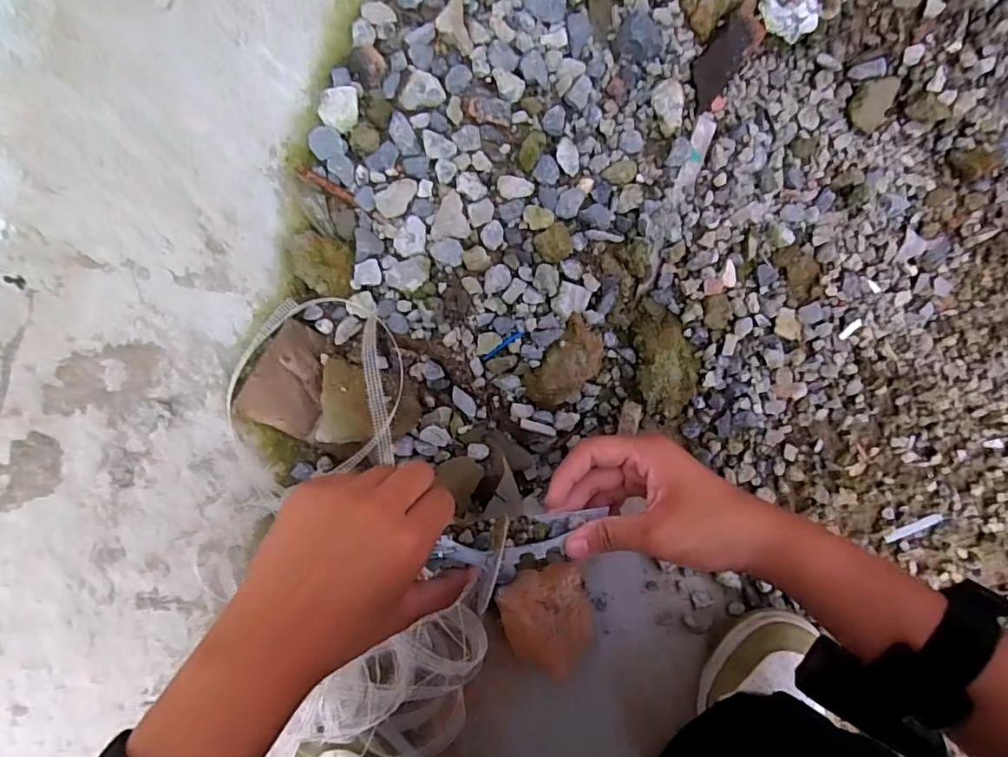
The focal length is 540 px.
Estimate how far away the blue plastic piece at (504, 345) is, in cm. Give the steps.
Opposite edges: (481, 361), (521, 332)
Real size ≈ 3.6 cm
Size in the image = sqrt((521 - 481)^2 + (361 - 332)^2) = 49 px
Depth = focal length * real size / size in the image = 540 * 3.6 / 49 = 39.7 cm
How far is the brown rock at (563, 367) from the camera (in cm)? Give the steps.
Opposite edges: (595, 331), (537, 403)
Real size ≈ 7.0 cm
Size in the image = sqrt((595 - 537)^2 + (403 - 331)^2) = 92 px
Depth = focal length * real size / size in the image = 540 * 7.0 / 92 = 41.1 cm
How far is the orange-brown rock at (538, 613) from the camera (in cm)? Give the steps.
Opposite edges: (556, 562), (556, 678)
Real size ≈ 8.9 cm
Size in the image = 678 - 562 = 116 px
Depth = focal length * real size / size in the image = 540 * 8.9 / 116 = 41.4 cm
